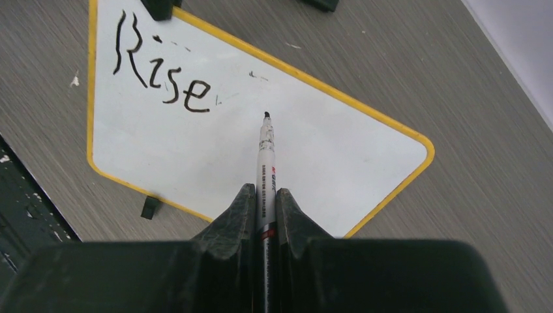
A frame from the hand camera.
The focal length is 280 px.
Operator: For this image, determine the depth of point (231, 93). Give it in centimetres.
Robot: Approximately 23.3 centimetres.
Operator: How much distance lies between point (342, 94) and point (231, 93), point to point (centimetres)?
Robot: ~8.9 centimetres
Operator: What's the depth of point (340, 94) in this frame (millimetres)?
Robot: It's roughly 216 millimetres from the lens.
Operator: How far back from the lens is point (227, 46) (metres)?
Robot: Depth: 0.211 metres.
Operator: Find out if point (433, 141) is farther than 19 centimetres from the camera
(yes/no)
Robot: yes
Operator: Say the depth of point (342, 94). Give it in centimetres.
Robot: It's about 21.6 centimetres away.
